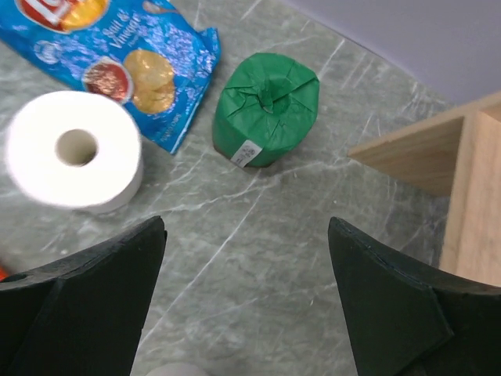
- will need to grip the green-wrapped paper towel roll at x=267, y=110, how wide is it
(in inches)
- I'd put it at 4.0 in.
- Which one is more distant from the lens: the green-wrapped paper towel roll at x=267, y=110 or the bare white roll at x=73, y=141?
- Farther: the green-wrapped paper towel roll
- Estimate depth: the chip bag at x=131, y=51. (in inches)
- Roughly 14.7 in.
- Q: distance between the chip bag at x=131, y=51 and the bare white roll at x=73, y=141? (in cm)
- I get 15.1 cm.
